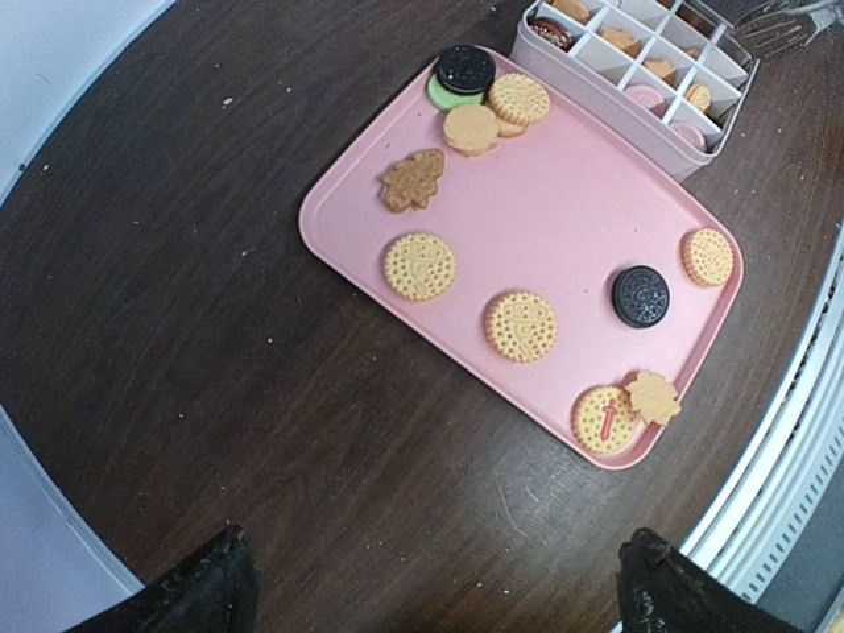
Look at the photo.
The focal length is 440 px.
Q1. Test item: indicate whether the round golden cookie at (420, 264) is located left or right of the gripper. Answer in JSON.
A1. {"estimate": "left"}

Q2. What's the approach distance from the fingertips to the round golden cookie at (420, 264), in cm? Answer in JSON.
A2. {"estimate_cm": 22.4}

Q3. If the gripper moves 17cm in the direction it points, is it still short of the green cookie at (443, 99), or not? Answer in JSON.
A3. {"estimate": true}

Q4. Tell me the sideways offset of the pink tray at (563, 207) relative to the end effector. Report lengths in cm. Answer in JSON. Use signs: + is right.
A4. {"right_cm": 9.3}

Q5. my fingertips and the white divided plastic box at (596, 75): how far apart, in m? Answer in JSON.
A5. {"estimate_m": 0.315}

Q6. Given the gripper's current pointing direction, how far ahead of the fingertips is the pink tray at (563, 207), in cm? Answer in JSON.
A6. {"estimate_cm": 26.1}

